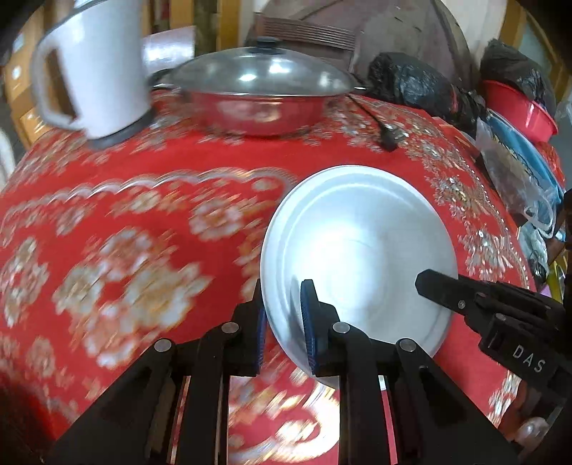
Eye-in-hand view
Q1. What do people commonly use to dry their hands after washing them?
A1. A towel.

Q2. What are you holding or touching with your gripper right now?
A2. My gripper appears to be holding a round white dish.

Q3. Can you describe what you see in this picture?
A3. A black gripper is at a round white dish above a red floral-patterned surface, with a lidded red pan, a white kettle-like container and some bags in the background.

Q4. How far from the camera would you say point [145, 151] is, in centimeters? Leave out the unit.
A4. 24.1

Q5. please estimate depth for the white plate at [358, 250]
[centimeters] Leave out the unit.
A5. 15.7

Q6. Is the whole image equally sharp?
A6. No, parts of it are blurry.

